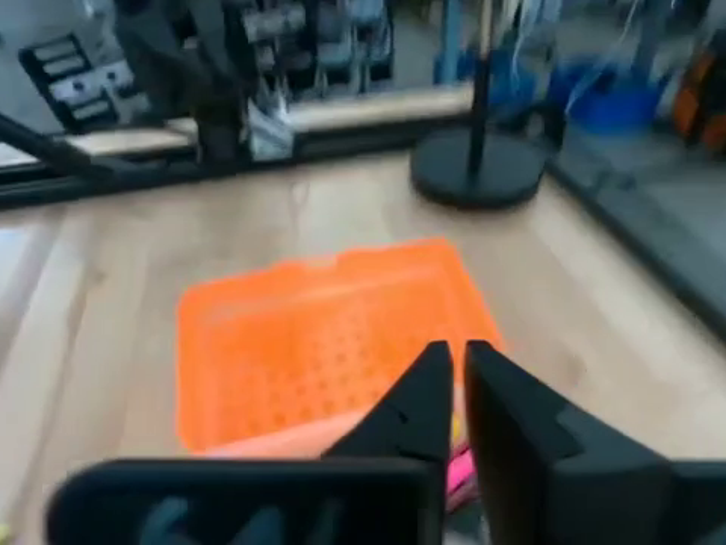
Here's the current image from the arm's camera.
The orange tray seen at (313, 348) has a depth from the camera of 374mm.
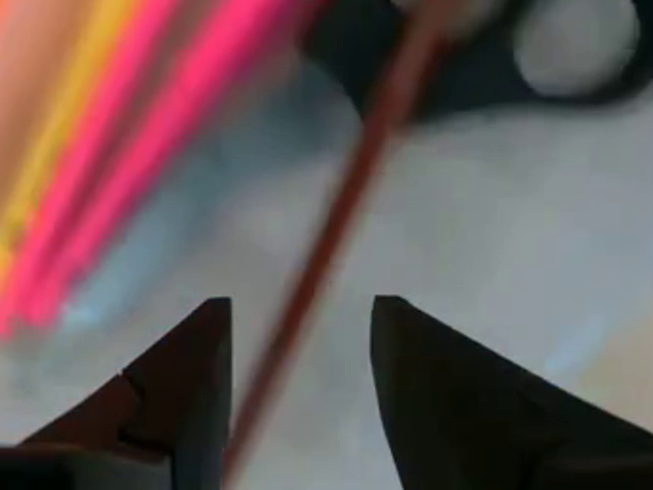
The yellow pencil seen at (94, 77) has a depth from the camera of 118mm.
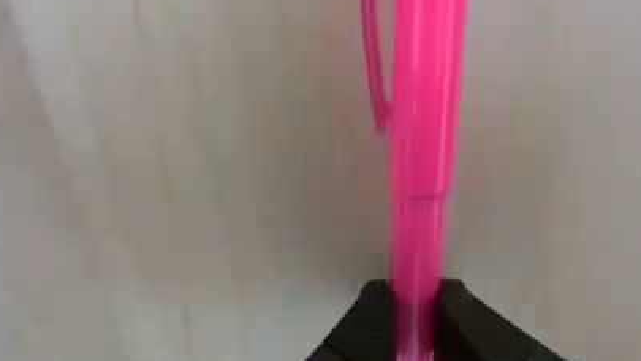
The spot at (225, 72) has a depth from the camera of 92mm.
